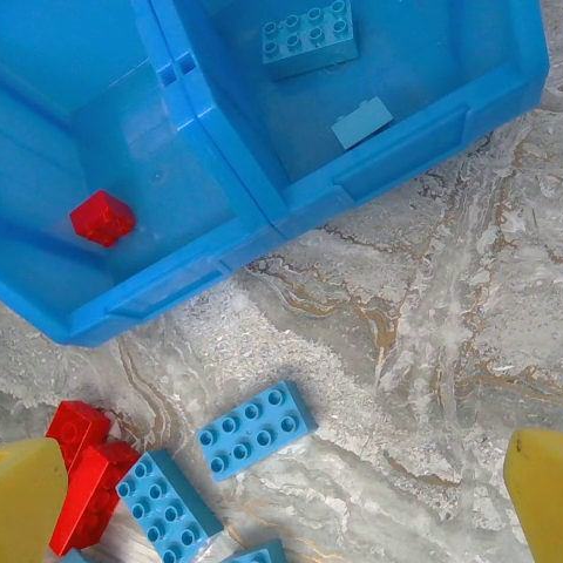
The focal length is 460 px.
<question>Which side border of the image, right or left, has less space between it and the lone red brick at column 102, row 217?</question>
<answer>left</answer>
<question>Suppose the light blue brick at column 307, row 35 is to be moved into the lone red brick at column 102, row 217's column of the photo. Is the needed shift toward the left?</question>
<answer>yes</answer>
